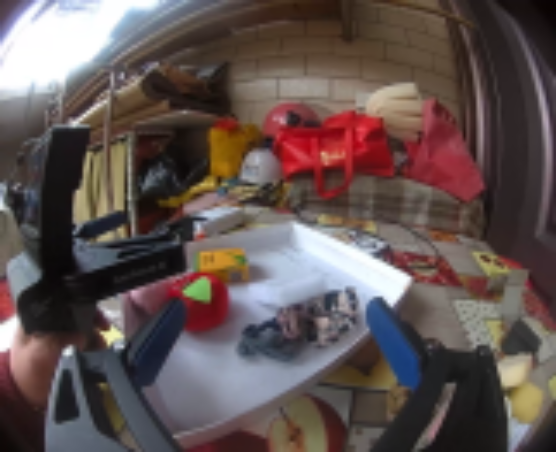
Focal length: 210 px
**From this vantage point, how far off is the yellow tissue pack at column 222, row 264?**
27 centimeters from the camera.

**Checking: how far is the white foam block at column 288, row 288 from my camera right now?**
About 19 centimeters from the camera.

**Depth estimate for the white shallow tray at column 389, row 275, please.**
Close to 25 centimeters.

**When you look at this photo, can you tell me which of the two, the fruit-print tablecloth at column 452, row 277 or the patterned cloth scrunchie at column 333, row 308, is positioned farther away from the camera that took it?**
The farther one is the fruit-print tablecloth.

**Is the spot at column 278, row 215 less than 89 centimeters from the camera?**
Yes.

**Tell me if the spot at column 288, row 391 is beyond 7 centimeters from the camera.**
Yes.

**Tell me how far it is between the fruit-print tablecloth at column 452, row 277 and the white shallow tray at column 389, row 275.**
Best guess: 18 centimeters.

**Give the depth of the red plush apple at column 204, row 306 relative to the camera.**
Somewhere near 18 centimeters.

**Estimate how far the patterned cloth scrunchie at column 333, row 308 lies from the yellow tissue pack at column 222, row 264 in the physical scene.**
~15 centimeters

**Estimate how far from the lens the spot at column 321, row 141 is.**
65 centimeters or so.

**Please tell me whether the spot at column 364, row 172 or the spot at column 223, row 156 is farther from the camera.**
It would be the spot at column 223, row 156.

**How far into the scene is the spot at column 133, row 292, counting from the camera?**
The depth is 19 centimeters.

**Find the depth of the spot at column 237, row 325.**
It's 21 centimeters away.

